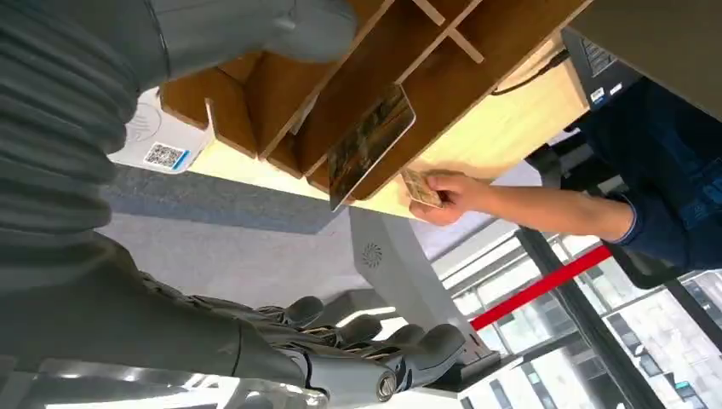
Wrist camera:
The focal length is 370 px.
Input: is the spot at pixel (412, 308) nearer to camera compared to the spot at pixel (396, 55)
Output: no
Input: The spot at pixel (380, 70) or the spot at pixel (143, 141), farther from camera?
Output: The spot at pixel (143, 141), I'd say.
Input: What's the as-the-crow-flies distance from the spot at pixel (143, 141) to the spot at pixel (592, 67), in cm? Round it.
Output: 46cm
